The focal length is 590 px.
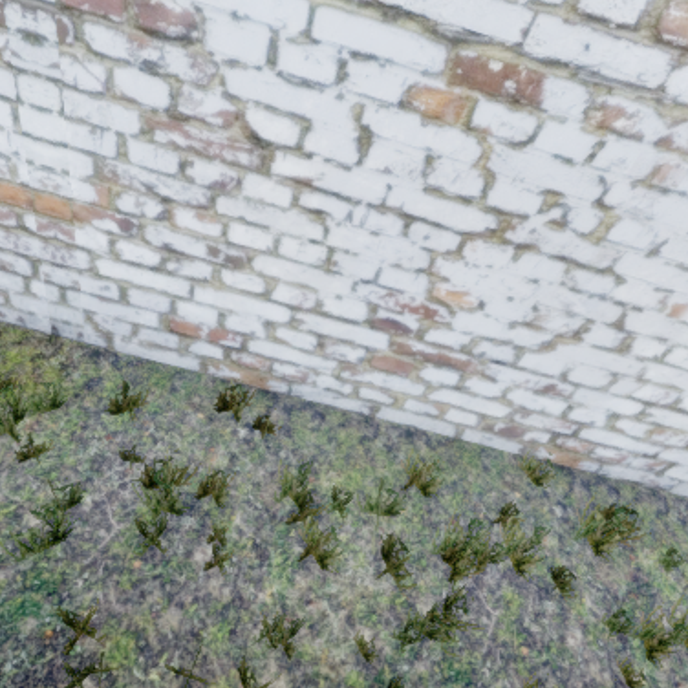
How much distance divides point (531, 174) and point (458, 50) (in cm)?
94

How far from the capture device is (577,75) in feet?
9.88

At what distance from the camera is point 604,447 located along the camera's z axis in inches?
222

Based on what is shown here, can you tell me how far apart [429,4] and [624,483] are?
200 inches

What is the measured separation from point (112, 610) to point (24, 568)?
679mm

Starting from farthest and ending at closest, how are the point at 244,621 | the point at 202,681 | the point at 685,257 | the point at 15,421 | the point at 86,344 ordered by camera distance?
the point at 86,344 > the point at 15,421 > the point at 244,621 > the point at 202,681 > the point at 685,257

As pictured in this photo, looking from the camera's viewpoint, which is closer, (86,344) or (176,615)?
(176,615)

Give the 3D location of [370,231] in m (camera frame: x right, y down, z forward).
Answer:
(0.19, -0.81, 4.06)

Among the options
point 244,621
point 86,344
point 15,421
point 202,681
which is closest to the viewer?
point 202,681

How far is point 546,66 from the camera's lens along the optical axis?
3.00 metres

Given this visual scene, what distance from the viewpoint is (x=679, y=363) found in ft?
15.2

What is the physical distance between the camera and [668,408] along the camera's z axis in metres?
5.09

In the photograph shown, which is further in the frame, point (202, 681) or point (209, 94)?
point (202, 681)

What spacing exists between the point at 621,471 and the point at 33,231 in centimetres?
571

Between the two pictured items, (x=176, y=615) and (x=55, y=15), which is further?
(x=176, y=615)

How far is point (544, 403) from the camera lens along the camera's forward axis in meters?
5.27

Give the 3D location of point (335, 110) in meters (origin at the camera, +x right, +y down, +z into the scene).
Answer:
(-0.05, -1.42, 3.38)

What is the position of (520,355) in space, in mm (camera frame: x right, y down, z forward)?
(1462, 71, 4835)

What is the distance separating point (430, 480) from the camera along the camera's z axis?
5.26 m

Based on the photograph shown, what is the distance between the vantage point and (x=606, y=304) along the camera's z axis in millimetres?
4270

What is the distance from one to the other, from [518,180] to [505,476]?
317 cm

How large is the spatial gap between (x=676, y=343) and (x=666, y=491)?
2289 millimetres

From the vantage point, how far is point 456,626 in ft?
14.8
